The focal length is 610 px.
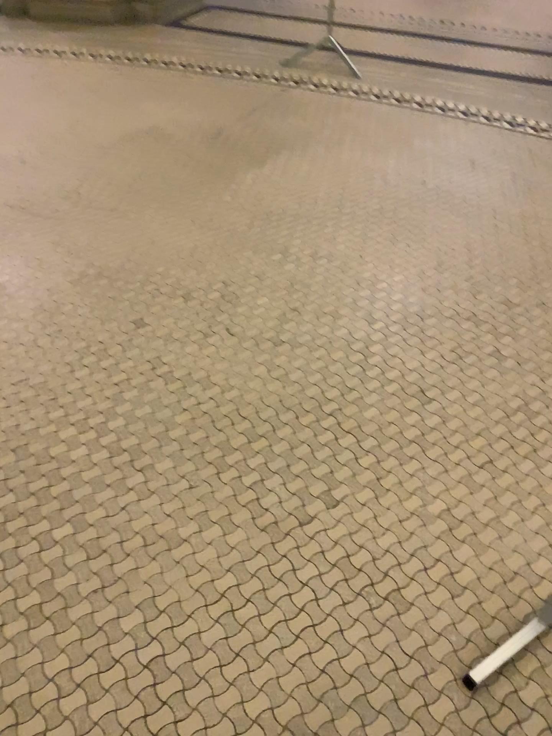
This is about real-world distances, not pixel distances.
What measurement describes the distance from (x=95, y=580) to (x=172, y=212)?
1.59 m

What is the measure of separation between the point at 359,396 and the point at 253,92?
2503 millimetres

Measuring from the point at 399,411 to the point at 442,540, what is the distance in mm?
403

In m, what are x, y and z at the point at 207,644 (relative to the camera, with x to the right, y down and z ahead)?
(-0.13, 0.56, 1.21)

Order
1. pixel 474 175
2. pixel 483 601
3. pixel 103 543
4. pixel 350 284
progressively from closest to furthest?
pixel 483 601 → pixel 103 543 → pixel 350 284 → pixel 474 175

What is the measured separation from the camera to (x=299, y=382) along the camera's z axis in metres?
1.76

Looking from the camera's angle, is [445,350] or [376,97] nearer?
[445,350]

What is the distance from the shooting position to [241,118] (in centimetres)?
326

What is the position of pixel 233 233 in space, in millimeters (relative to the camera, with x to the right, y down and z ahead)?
(-163, -494, 2365)

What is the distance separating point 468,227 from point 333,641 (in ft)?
5.80

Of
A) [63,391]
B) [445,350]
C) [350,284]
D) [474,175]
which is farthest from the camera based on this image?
[474,175]

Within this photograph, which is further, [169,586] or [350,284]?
[350,284]

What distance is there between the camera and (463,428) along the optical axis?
5.37 feet

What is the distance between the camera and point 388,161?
2877mm

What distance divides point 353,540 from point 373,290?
0.99 meters

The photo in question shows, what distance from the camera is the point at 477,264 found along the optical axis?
2.25 metres

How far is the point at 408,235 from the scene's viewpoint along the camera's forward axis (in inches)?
93.7

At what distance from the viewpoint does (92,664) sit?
1.18m

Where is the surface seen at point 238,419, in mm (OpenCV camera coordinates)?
(-98, 162, 1655)

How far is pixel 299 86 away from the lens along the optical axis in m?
3.63

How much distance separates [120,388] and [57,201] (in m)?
1.18

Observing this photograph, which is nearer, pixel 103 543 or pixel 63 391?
pixel 103 543

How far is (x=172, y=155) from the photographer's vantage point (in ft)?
9.46
